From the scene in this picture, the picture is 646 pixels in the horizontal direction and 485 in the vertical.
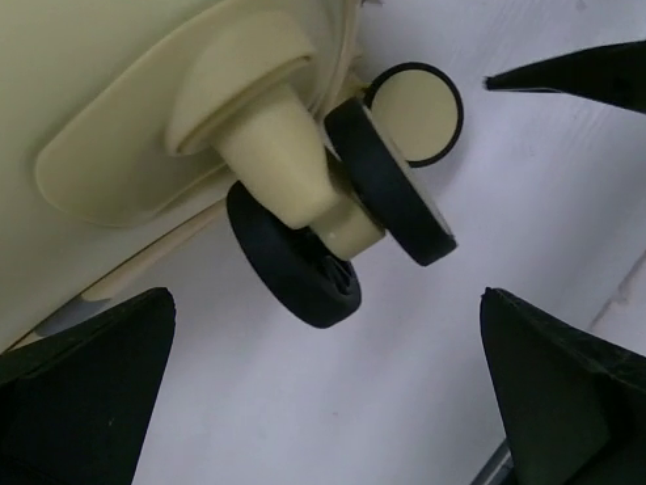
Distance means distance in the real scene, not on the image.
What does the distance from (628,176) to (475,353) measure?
0.495 ft

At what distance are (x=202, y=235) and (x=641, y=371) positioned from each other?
311 mm

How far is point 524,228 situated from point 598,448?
26.1 centimetres

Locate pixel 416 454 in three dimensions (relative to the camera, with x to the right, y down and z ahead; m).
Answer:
(0.070, 0.160, 0.384)

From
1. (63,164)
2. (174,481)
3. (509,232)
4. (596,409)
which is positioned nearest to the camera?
(596,409)

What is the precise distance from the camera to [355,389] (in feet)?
1.234

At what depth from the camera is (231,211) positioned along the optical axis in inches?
5.73

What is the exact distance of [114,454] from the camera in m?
0.115

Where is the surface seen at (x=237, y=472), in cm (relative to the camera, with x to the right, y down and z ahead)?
(-6.9, 18.6, 41.5)

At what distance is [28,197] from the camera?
0.402 ft

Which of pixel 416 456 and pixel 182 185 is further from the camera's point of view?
pixel 416 456

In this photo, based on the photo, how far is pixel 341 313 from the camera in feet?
0.515

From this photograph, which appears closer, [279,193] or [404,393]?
[279,193]

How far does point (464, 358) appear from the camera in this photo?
356 mm

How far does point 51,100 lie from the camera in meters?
0.111

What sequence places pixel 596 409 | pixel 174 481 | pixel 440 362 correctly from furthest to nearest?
pixel 174 481
pixel 440 362
pixel 596 409

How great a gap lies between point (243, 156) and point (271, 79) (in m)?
0.020

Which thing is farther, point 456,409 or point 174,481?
point 174,481

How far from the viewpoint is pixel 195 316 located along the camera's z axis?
0.379 m

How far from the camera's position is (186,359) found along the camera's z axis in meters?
0.392

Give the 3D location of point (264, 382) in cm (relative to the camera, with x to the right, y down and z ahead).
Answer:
(-4.4, 10.5, 38.7)

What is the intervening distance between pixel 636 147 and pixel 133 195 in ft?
0.954

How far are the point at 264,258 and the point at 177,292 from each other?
25.2cm
